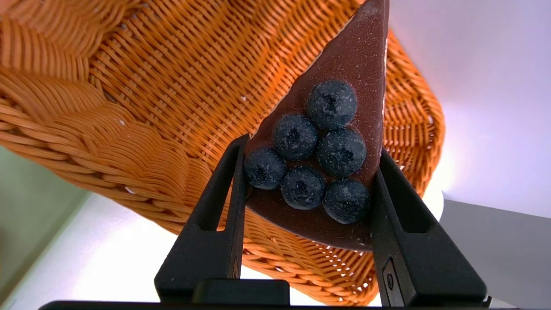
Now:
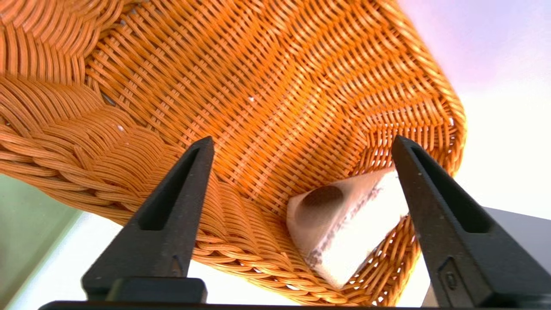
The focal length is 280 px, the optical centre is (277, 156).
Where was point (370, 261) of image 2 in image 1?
[356, 250]
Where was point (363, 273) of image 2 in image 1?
[348, 261]
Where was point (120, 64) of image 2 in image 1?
[121, 64]
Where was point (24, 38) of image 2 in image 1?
[37, 39]
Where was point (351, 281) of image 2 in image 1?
[339, 269]
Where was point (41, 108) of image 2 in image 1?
[52, 101]
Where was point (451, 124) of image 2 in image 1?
[430, 122]
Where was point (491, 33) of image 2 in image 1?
[461, 38]
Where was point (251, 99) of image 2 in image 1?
[243, 98]
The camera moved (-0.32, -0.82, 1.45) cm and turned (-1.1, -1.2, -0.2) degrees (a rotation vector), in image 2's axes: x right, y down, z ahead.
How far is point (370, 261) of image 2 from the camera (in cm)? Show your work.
In image 1: (356, 250)
Lens distortion: small
With the camera's turn undone = (356, 250) rotated by (1.1, 1.2, 0.2) degrees = (362, 245)
Disparity in y = 245 - 261 = -16 px
Pixels from centre = 245 - 156 = 89 px
Depth = (focal length * move down - pixels from centre * move ahead) / disparity = (280 * (-0.82) - 89 * 1.45) / (-16) = (-229.6 - 129.05) / (-16) = -358.65 / (-16) = 22.4 cm
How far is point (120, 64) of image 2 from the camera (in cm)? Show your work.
In image 1: (121, 64)
Lens distortion: small
With the camera's turn undone = (121, 64) rotated by (1.1, 1.2, 0.2) degrees = (128, 59)
Disparity in x = 128 - 120 = 8 px, too small to triangulate
Depth by eye ≈ 17.3 cm
